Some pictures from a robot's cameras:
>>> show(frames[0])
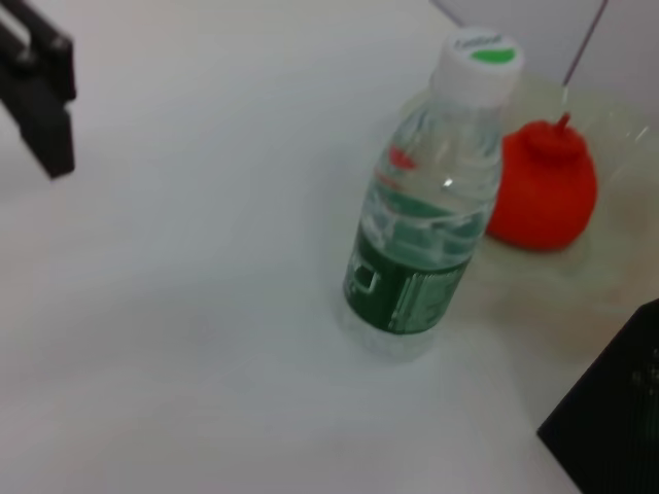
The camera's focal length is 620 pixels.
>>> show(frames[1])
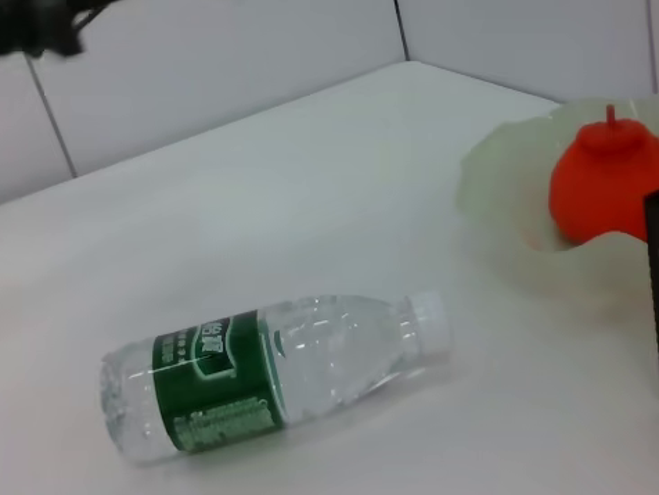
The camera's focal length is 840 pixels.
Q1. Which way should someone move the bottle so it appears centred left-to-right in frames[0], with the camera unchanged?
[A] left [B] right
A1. A

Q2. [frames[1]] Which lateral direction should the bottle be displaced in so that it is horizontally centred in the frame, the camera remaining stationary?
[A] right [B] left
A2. A

